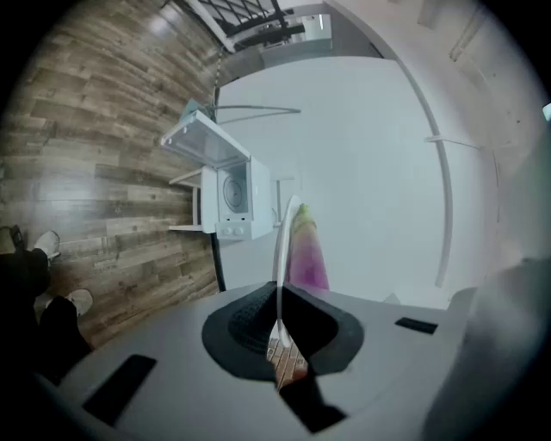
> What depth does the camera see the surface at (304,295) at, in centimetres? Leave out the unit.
8.0
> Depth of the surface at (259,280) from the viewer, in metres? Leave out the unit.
1.037
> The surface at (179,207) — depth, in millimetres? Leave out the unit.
847
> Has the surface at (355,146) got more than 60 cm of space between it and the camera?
Yes
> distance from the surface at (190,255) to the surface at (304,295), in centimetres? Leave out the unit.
112.5
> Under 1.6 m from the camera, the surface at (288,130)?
Yes
